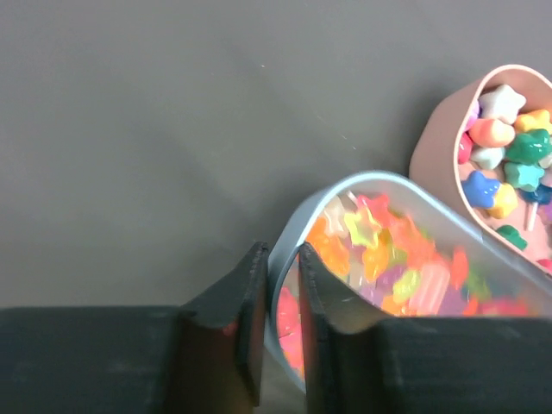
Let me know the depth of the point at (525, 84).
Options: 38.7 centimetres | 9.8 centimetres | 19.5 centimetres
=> 19.5 centimetres
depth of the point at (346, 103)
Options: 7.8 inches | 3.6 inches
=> 7.8 inches
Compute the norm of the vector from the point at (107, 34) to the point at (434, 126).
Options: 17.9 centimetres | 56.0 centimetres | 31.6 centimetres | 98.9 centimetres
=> 17.9 centimetres
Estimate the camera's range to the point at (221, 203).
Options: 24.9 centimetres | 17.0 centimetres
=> 17.0 centimetres
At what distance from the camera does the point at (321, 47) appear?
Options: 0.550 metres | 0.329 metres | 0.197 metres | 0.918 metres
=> 0.197 metres
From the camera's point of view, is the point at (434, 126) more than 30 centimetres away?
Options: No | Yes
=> No
